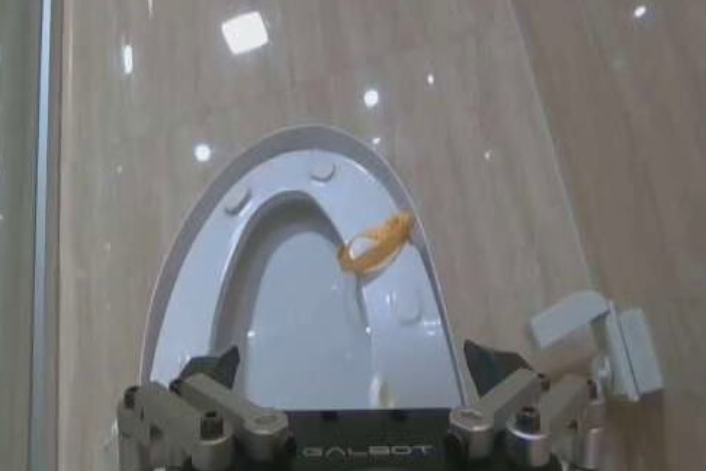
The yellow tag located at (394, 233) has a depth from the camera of 56.2 cm.
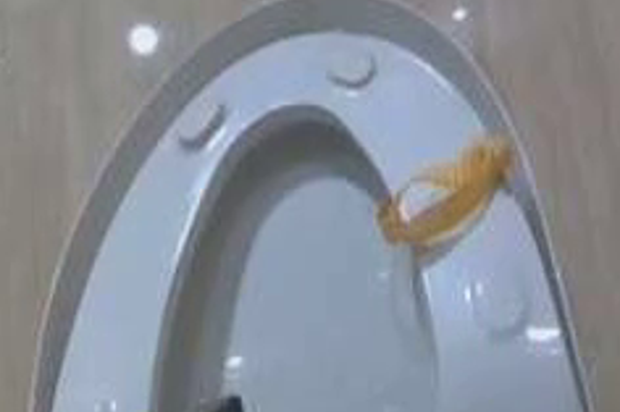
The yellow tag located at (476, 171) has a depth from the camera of 57.9 cm.
